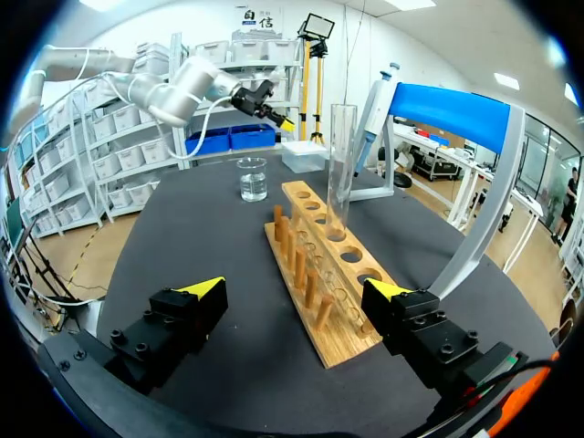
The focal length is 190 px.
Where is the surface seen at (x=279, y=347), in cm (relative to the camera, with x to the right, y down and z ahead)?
(-1.7, 14.1, 16.6)

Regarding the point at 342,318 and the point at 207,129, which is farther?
the point at 207,129

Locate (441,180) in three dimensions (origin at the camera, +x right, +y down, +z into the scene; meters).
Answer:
(2.605, -0.587, 2.699)

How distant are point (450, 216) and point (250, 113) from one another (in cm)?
187.6

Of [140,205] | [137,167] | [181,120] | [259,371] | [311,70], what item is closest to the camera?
[259,371]

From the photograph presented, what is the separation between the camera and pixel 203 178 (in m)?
0.538

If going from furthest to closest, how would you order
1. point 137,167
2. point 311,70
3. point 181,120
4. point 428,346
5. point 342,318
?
point 311,70 → point 137,167 → point 181,120 → point 342,318 → point 428,346

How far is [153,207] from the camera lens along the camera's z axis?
396mm

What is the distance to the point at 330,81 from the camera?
204.4cm

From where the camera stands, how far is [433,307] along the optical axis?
0.193ft

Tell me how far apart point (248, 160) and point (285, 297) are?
30.3 centimetres

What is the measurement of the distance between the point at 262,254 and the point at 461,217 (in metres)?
1.885

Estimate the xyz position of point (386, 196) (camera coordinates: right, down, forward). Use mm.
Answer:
(227, -41, 445)

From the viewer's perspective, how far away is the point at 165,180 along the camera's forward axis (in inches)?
21.43

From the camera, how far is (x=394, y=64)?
0.734ft

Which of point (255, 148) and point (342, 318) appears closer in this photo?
point (342, 318)

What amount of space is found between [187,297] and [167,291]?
1.1 centimetres

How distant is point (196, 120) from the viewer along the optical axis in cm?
183.3

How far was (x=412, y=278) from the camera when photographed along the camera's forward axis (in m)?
0.234

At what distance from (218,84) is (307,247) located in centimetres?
46.2

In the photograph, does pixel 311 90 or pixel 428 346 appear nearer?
pixel 428 346

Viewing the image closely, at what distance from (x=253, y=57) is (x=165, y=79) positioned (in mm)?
832

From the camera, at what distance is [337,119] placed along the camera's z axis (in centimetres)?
12.7
